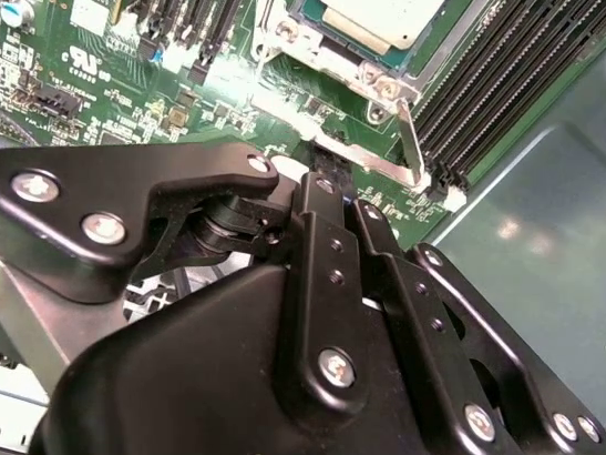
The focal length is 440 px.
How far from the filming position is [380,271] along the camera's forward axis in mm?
109

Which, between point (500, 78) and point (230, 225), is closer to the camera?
point (230, 225)

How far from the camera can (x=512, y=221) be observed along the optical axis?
0.189 metres

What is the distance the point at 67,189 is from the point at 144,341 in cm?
3.2

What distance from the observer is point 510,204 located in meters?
0.194

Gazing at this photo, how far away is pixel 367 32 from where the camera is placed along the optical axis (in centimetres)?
16.7

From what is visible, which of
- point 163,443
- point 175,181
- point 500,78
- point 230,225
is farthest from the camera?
point 500,78

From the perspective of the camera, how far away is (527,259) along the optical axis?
0.172 metres

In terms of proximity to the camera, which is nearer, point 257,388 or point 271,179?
point 257,388

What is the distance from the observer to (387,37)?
0.550 ft

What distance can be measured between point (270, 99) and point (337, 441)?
15.4 centimetres

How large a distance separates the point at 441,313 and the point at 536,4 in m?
0.135

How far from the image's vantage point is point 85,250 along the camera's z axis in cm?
6.7

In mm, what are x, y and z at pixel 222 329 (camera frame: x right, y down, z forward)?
(-13, 17, 72)

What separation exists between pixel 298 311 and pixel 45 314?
0.041m

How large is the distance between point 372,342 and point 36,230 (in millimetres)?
64

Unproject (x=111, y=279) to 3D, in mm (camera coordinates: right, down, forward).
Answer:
(-31, 8, 71)

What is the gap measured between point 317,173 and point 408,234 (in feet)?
0.370

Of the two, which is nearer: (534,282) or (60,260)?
(60,260)

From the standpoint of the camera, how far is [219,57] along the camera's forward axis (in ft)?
0.592

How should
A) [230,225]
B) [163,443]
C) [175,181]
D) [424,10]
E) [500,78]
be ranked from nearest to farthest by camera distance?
[163,443] < [175,181] < [230,225] < [424,10] < [500,78]

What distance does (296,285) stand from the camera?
85mm

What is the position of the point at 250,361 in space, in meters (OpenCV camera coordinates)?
(-0.008, 0.021, 0.070)
